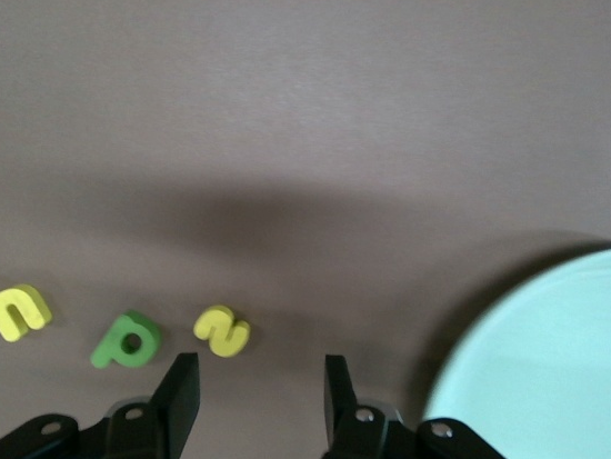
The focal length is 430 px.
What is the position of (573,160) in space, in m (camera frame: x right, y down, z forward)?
(0.128, -0.033, 0.207)

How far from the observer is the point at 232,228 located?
8.19 inches

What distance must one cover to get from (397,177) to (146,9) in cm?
13.9

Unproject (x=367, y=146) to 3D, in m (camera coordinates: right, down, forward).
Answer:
(0.029, -0.039, 0.203)

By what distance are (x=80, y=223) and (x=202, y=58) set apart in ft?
0.33

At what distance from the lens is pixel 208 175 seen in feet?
0.67

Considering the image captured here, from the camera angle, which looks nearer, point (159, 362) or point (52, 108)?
point (52, 108)

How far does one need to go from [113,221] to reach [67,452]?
0.12 meters

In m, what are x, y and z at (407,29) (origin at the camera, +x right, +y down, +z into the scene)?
(0.046, -0.091, 0.195)

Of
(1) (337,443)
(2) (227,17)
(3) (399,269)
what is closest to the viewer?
(1) (337,443)

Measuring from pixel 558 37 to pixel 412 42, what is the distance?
0.220 ft

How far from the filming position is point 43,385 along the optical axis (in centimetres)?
21.9

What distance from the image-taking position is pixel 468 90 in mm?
200

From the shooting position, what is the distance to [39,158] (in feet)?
0.65

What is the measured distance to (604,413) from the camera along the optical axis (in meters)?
0.23

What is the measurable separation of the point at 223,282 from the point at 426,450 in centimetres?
13.1

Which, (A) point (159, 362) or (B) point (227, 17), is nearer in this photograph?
(B) point (227, 17)

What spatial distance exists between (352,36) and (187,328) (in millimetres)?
162

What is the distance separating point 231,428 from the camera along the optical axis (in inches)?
8.90

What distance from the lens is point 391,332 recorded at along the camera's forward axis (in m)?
0.22

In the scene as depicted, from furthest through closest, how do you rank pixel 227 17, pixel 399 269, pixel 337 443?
pixel 399 269
pixel 227 17
pixel 337 443

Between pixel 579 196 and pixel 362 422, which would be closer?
pixel 362 422

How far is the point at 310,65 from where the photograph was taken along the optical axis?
196 mm
